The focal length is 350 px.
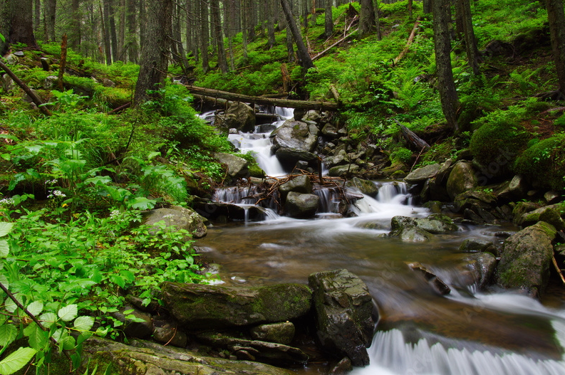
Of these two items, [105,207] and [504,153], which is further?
[504,153]

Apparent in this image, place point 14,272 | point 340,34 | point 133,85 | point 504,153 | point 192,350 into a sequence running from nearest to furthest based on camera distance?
point 14,272 → point 192,350 → point 504,153 → point 133,85 → point 340,34

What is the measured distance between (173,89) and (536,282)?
884 centimetres

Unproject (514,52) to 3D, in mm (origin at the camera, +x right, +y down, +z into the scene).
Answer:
(8820, -5156, 12781)

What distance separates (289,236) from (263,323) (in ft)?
11.4

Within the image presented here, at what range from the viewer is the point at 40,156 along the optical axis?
5.03 meters

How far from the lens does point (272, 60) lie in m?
20.2

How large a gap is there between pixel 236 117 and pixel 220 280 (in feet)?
31.9

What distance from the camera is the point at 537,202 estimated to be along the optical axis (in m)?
6.33

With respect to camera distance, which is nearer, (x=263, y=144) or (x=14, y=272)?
(x=14, y=272)

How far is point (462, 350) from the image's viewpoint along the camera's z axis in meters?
3.55

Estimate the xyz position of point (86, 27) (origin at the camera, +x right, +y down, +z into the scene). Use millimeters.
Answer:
(-13270, -10927, 24456)

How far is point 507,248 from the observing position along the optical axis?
192 inches

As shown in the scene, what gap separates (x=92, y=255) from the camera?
3.25m

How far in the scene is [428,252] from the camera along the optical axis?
5708mm

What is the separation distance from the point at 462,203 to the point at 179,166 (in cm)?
620

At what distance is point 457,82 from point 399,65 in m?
3.77

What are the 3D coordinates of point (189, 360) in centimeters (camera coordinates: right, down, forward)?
(-58, 110, 230)

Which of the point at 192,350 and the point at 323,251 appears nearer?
the point at 192,350

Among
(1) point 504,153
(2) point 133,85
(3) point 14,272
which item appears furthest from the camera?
(2) point 133,85

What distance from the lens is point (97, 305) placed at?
108 inches

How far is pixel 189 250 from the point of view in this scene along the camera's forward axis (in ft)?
14.7

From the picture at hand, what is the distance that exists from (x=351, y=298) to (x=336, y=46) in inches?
711
